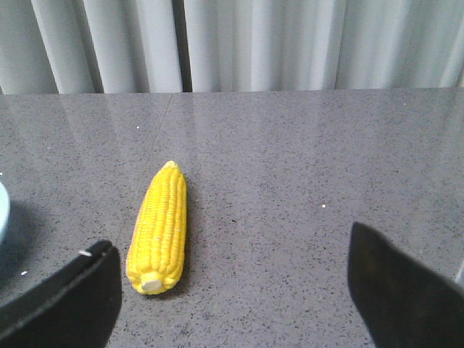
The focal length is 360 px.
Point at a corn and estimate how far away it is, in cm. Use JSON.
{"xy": [155, 257], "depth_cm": 29.8}
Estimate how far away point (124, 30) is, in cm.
65.1
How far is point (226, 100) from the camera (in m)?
0.659
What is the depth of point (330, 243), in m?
0.367
